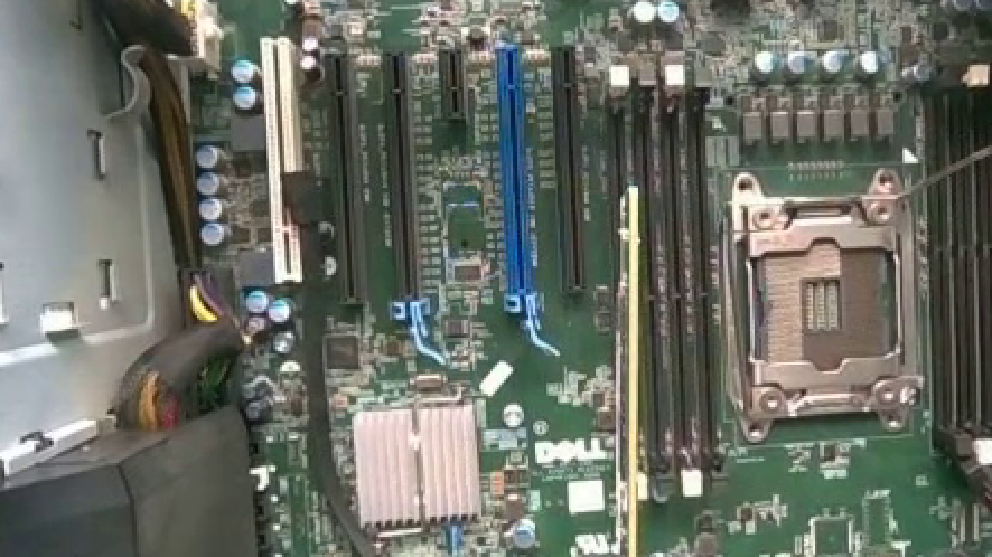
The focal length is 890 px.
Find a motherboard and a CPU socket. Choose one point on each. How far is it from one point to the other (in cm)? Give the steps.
Motherboard: at (507, 126), depth ≈ 32.1 cm
CPU socket: at (820, 327), depth ≈ 33.9 cm
Difference in the image plane ≈ 14.0 cm
Depth difference = 33.9 - 32.1 = 1.8 cm
Total distance = √(difference in the image plane² + depth difference²) = √(14.0² + 1.8²) = 14.1 cm
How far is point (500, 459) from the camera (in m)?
0.333
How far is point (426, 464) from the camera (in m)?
0.323
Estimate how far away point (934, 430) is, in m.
0.346
